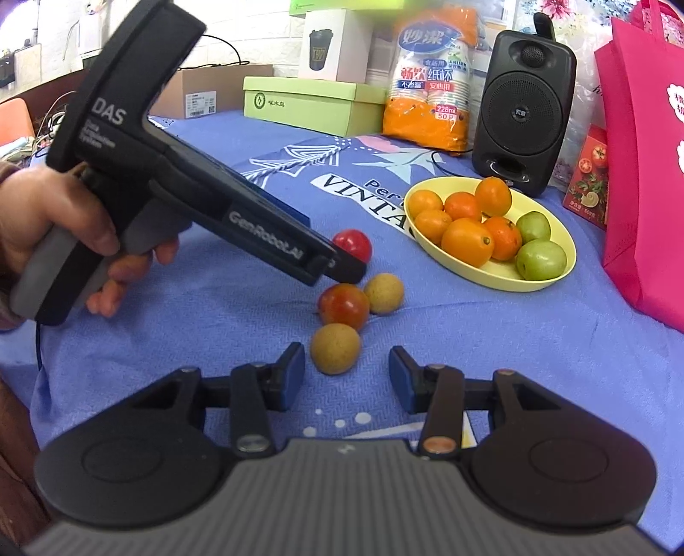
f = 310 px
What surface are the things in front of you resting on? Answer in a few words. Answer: A table with a blue cloth
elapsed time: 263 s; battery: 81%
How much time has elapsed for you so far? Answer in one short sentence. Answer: 263 seconds have elapsed.
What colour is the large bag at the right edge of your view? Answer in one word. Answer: Pink
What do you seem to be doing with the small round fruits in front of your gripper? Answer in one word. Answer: Grasping
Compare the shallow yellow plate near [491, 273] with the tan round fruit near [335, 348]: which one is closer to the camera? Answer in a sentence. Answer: Of the shallow yellow plate near [491, 273] and the tan round fruit near [335, 348], the one in front from the camera's view is the tan round fruit.
